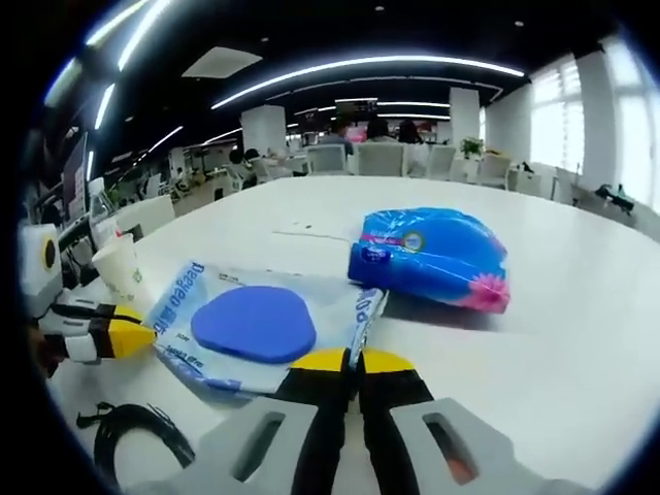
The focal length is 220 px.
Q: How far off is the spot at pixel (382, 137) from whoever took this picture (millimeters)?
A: It's roughly 1823 mm from the lens.
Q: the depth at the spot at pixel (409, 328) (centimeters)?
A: The camera is 16.4 cm from the spot at pixel (409, 328).
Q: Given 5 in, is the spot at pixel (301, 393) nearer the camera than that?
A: yes
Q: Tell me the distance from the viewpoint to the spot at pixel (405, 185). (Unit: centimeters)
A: Roughly 69.1 cm.
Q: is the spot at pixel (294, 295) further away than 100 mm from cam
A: yes
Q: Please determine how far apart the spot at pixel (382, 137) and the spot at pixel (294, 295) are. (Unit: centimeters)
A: I'd say 201.8 cm.
